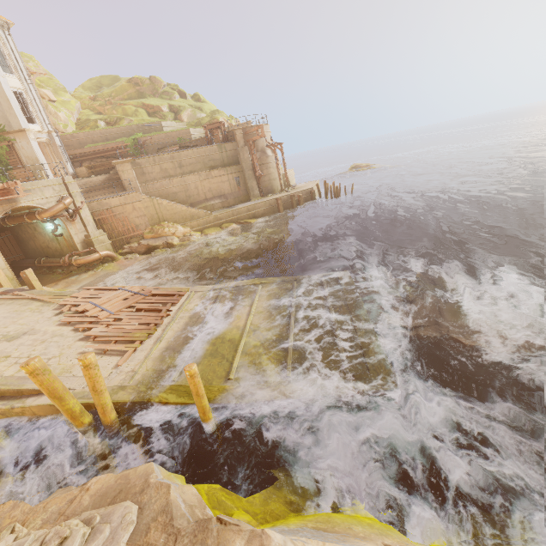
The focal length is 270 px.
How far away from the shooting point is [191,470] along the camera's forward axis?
641cm

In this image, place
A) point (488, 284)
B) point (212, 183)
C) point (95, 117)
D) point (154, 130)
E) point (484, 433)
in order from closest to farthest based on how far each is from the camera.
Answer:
point (484, 433) < point (488, 284) < point (212, 183) < point (154, 130) < point (95, 117)

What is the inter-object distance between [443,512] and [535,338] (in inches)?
212

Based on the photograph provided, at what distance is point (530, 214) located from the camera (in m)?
16.9

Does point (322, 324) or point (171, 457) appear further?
point (322, 324)

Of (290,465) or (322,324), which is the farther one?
(322,324)

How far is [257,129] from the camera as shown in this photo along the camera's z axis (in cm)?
2556

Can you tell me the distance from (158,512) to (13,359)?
8977mm

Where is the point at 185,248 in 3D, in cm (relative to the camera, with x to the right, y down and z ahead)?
(-712, -200, 2238)

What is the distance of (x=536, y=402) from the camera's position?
20.7ft

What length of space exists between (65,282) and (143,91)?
33158 millimetres

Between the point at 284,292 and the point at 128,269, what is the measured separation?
1358 centimetres

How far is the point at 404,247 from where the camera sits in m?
15.9

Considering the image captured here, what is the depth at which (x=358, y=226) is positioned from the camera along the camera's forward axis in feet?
71.0

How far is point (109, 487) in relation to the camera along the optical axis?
167 inches

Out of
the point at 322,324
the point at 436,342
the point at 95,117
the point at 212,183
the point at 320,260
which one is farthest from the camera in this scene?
the point at 95,117

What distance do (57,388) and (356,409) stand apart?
7123mm

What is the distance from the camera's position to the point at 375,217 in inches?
902

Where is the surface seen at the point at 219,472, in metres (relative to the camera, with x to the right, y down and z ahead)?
(-1.22, 4.53, 6.23)

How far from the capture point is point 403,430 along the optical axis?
629 cm

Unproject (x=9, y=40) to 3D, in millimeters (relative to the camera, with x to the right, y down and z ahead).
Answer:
(-22360, -19661, 23226)

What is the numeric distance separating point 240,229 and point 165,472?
23078 mm

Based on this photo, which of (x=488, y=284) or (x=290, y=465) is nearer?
(x=290, y=465)
